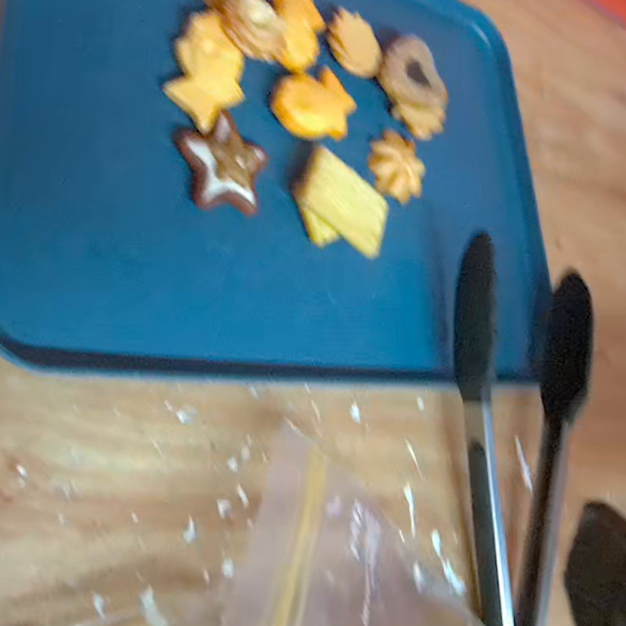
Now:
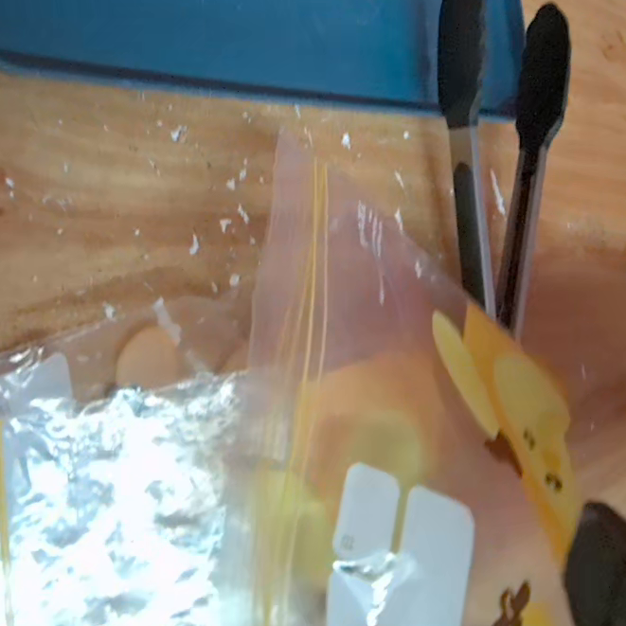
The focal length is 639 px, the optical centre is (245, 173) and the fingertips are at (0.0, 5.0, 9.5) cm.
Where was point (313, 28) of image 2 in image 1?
[326, 305]
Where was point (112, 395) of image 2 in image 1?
out of view
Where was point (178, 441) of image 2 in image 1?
out of view
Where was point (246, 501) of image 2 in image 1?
out of view
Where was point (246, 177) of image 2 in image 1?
[248, 456]
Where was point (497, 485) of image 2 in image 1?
out of view
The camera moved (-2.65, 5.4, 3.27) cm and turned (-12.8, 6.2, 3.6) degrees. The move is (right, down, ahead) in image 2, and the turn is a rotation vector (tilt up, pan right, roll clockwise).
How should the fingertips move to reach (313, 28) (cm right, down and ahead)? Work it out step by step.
Same point in image 1: (326, 305)
Lens distortion: small, but non-square pixels can throw off triangulation
Depth by eye ≈ 31.9 cm
Right of the camera ≈ 3.4 cm
Down from the camera ≈ -6.8 cm
Offset = (right, down, depth) - fingertips = (3.4, -6.8, 31.9) - (0.0, 5.0, 9.5) = (3.4, -11.8, 22.4) cm
Would the fingertips close on that exact spot? no
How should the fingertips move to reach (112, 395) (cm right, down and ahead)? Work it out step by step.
Same point in image 1: out of view, so can't triangulate
Depth by eye ≈ 22.8 cm
Right of the camera ≈ -4.8 cm
Down from the camera ≈ 7.4 cm
Offset = (right, down, depth) - fingertips = (-4.8, 7.4, 22.8) - (0.0, 5.0, 9.5) = (-4.8, 2.4, 13.3) cm
Would the fingertips close on that exact spot? no
